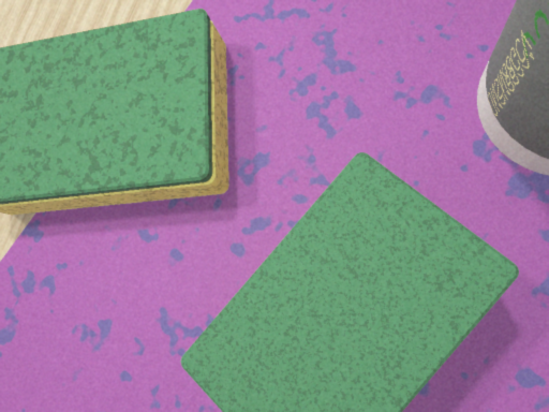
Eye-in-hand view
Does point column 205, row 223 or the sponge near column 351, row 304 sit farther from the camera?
Between point column 205, row 223 and the sponge near column 351, row 304, the one lying at greater depth is point column 205, row 223.
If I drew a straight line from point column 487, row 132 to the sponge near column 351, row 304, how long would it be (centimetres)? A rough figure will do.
In the real scene, point column 487, row 132 and the sponge near column 351, row 304 are separated by 9 centimetres, point to point.
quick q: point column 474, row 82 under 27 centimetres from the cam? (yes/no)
yes
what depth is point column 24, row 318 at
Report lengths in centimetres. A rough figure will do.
Measured from the camera, point column 24, row 318 is 20 centimetres away.
